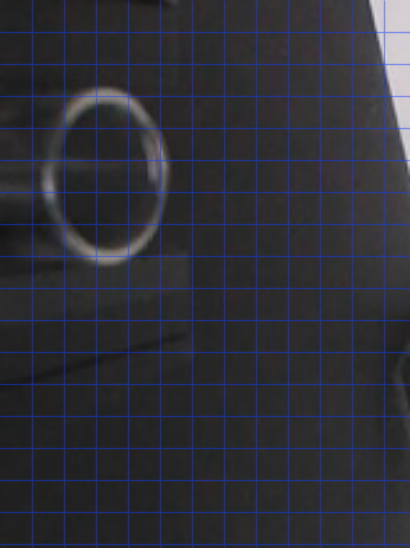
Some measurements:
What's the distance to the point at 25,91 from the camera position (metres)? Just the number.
0.093
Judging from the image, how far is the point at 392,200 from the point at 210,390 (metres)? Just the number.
0.251
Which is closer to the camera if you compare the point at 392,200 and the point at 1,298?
point at 1,298
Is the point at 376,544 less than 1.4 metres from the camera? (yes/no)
Yes.
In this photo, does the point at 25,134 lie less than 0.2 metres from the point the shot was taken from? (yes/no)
Yes.
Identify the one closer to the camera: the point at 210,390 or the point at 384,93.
point at 210,390
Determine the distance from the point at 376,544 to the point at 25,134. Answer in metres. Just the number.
0.744
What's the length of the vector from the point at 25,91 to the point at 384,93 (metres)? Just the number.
0.708
